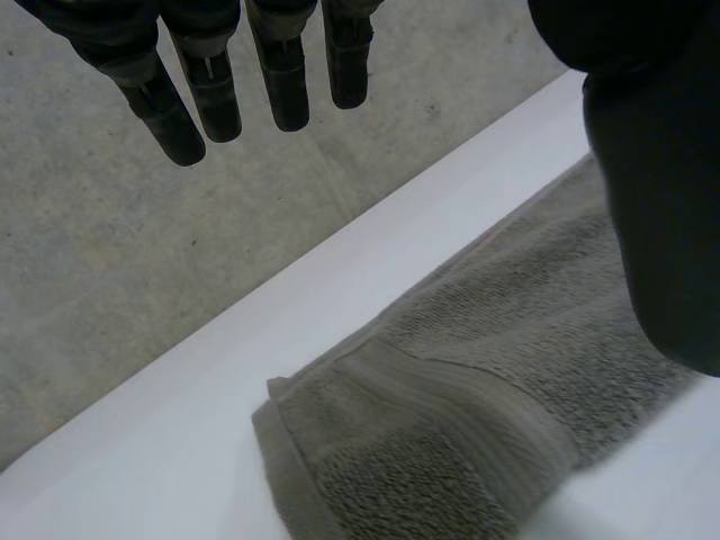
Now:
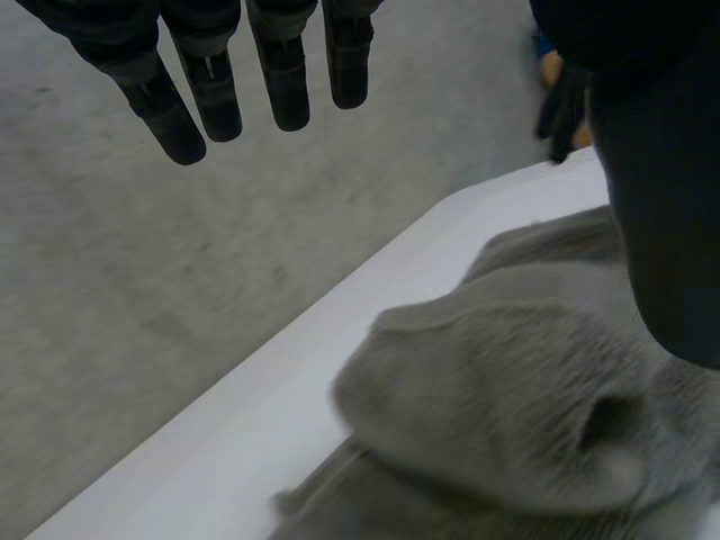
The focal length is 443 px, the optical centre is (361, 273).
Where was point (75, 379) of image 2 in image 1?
[252, 194]
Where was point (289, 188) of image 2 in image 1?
[438, 27]
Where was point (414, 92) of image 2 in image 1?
out of view
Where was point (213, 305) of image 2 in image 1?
[362, 141]
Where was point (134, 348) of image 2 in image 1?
[297, 172]
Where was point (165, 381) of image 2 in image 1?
[321, 206]
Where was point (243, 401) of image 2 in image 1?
[399, 221]
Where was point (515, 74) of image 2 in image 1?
out of view
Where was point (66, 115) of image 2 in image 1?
out of view
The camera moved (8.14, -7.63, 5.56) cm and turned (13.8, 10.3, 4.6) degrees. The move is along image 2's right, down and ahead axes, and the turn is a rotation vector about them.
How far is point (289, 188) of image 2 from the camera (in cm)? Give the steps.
Same point in image 1: (438, 27)
Lens distortion: small
Without the rotation = (438, 27) rotated by (-13.8, -10.3, -4.6) degrees = (340, 152)
Parallax in x = 340 − 289 = 51 px
Pixels from centre = 340 − 361 = -21 px
Depth = (focal length × move right − pixels from centre × move ahead) / parallax = (443 × 8.14 − (-21) × 5.56) / 51 = (3606.02 − (-116.76)) / 51 = 3722.78 / 51 = 73.0 cm
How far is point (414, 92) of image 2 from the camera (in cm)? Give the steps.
Same point in image 1: out of view, so can't triangulate
Estimated depth ≈ 90.8 cm
